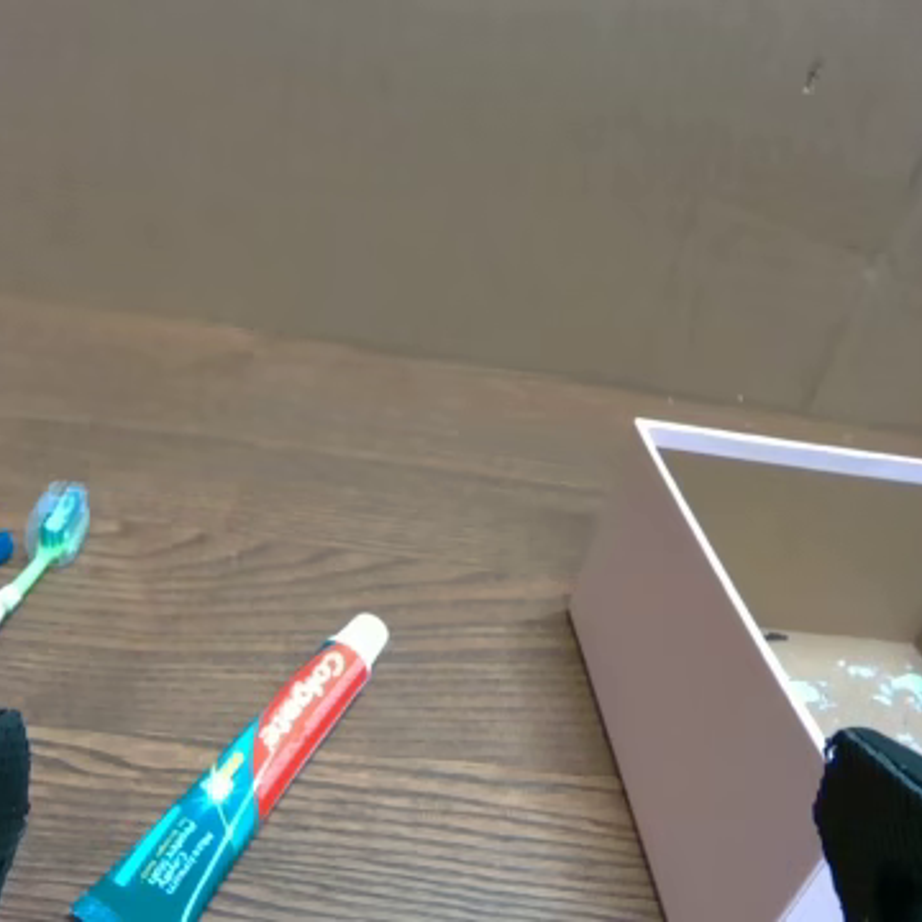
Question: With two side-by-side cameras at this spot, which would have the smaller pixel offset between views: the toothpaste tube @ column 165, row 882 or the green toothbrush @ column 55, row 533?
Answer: The green toothbrush.

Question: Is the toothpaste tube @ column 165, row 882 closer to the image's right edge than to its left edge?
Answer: No.

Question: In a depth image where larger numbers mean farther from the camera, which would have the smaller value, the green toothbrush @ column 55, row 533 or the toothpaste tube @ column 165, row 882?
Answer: The toothpaste tube.

